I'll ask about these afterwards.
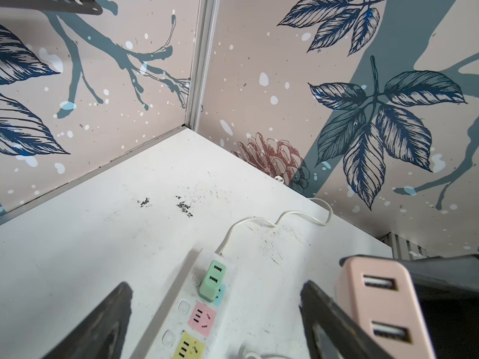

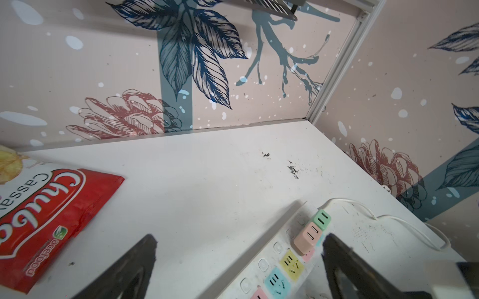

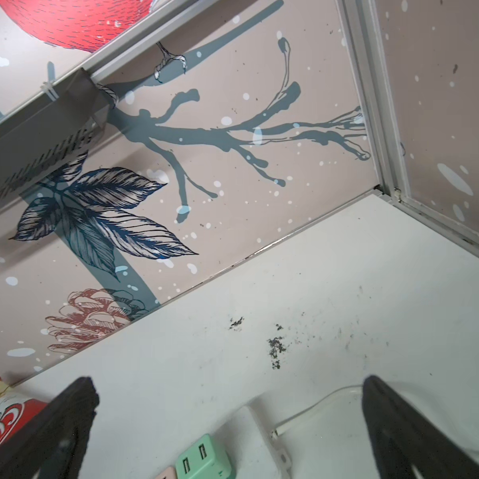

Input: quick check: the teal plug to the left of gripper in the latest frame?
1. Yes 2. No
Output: 1
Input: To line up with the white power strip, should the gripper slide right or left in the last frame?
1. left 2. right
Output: 2
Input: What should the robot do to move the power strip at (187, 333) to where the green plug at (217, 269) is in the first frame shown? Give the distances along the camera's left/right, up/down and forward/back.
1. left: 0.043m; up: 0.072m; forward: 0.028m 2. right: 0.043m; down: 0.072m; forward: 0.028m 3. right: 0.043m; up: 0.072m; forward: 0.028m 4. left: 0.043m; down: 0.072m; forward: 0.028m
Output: 3
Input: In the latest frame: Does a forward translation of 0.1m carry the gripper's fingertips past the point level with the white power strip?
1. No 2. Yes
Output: 2
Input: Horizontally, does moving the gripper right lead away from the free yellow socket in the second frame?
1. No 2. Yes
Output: 1
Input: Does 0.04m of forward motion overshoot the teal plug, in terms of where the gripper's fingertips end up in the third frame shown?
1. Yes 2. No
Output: 2
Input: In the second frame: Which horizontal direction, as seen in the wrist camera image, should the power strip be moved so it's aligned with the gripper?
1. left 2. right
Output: 1
